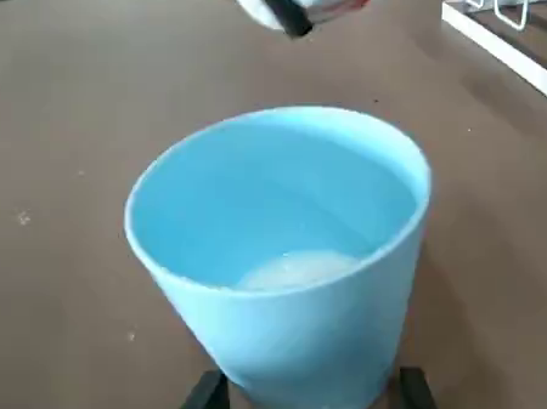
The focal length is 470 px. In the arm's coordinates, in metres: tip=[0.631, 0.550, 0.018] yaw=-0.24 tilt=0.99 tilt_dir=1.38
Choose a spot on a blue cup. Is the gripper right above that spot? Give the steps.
Blue cup: pixel (305, 290)
Spot straight below the gripper: (320, 401)
Error right in the picture ~ 0.008 m (measured in the arm's xy plane; from this camera angle, the point appears left of the landing spot)
Error up in the picture ~ -0.023 m (measured in the arm's xy plane; from this camera angle, the point appears above the landing spot)
Picture right, in the arm's axes = (cos(yaw), sin(yaw)) = (cos(-0.24), sin(-0.24)) = (0.971, -0.238)
Picture up, in the arm's axes = (-sin(yaw), cos(yaw)) = (0.238, 0.971)
Move = error right * picture right + error up * picture up = 0.008 * (0.971, -0.238) + (-0.023) * (0.238, 0.971) = (0.002, -0.024) m
Target = tip + move = (0.631, 0.550) + (0.002, -0.024) = (0.633, 0.526) m
Distance to move = sqrt(0.002**2 + (-0.024)**2) = 0.024 m
Lined up (within 0.02 m)? 0.024 >= 0.02, so no
